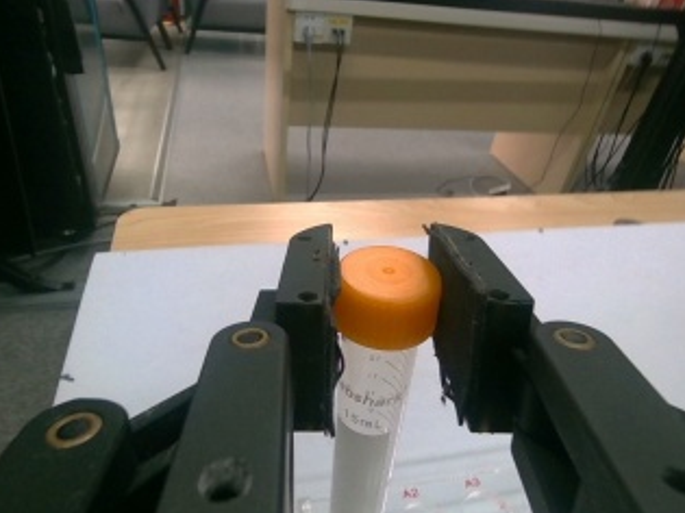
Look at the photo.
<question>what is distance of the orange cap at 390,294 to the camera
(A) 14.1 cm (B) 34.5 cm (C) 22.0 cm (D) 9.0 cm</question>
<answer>D</answer>
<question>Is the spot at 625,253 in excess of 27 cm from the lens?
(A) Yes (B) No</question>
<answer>A</answer>
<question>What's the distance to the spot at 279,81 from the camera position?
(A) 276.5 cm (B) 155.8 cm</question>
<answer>B</answer>
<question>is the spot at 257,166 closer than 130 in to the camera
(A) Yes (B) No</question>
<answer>A</answer>
